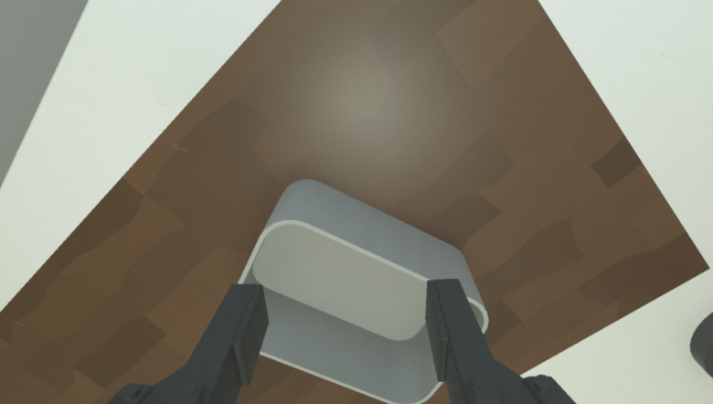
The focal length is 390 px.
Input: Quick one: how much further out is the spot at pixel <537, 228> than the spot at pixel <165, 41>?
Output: approx. 4.8 centimetres
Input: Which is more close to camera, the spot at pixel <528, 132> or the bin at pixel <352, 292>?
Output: the spot at pixel <528, 132>
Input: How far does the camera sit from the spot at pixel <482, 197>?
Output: approx. 30.7 centimetres
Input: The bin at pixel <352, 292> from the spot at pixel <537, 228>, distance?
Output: approx. 16.5 centimetres
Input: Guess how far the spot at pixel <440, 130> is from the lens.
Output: approx. 28.7 centimetres
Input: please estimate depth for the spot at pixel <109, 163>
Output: approx. 30.6 centimetres
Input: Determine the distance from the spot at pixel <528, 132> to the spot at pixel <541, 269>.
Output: approx. 12.3 centimetres
